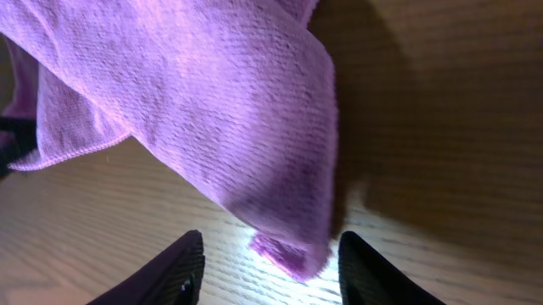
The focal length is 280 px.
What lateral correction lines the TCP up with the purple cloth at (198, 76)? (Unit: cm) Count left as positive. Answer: +3.0
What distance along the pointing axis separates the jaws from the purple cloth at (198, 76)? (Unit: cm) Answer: 4.9
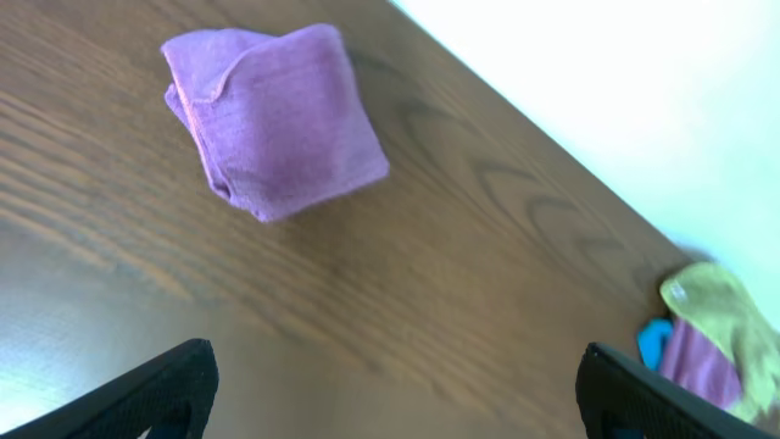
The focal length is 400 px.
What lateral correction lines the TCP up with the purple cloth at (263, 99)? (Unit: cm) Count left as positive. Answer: +10.0
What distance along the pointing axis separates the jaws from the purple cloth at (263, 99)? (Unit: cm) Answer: 24.3
